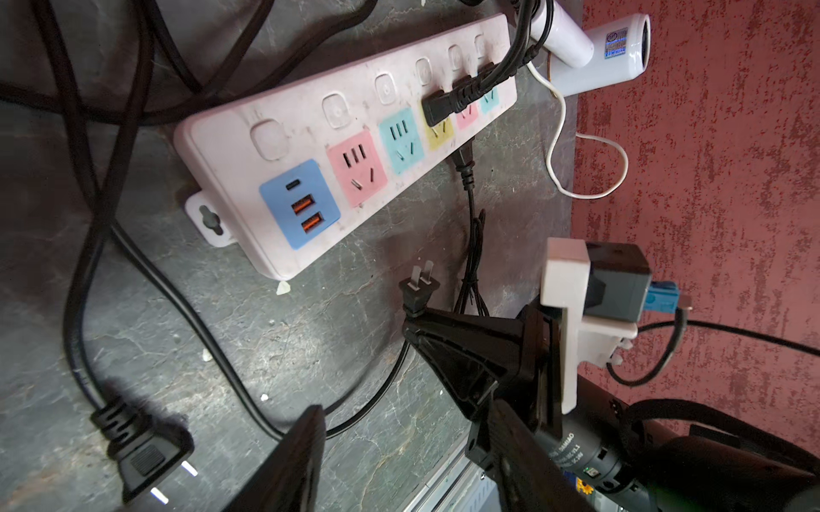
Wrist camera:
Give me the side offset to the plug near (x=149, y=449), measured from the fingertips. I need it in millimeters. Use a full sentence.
The lateral shift required before the jaws line up with the plug near (x=149, y=449) is 113 millimetres to the left.
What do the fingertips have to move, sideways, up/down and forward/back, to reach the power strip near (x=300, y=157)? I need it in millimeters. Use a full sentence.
Your fingertips get to the power strip if you move the hand 54 millimetres to the left, 63 millimetres up and 90 millimetres forward.
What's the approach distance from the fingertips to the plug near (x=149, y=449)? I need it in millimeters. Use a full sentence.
Depth-wise, along the approach, the plug near (x=149, y=449) lies in front of the fingers by 14 millimetres.
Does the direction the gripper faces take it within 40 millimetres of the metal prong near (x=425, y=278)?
yes
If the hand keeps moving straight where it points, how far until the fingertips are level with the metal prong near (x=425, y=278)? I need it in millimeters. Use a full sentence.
Along where the gripper points, the separation between its tips and the metal prong near (x=425, y=278) is 115 millimetres.
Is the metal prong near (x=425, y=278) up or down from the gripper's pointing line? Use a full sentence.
In the gripper frame, the vertical direction toward the metal prong near (x=425, y=278) is down.
